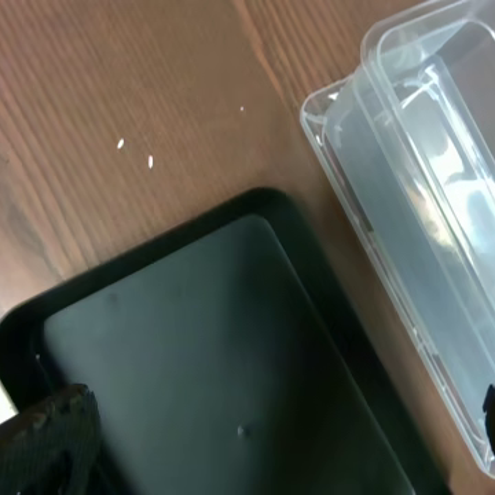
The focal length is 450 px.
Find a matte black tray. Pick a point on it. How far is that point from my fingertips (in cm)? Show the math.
Where the fingertips would meet: pixel (284, 406), depth ≈ 9.5 cm
Matte black tray: pixel (205, 330), depth ≈ 29.2 cm
Ahead = object depth − fingertip depth = 29.2 − 9.5 = 19.7 cm
Right of the fingertips ≈ -5.4 cm
Down from the fingertips ≈ 2.0 cm
Straight-line distance = √(ahead² + right² + down²) = √(19.7² + (-5.4)² + 2.0²) = 20.5 cm
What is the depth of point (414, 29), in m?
0.26
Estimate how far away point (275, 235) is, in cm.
31.4
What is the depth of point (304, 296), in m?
0.32
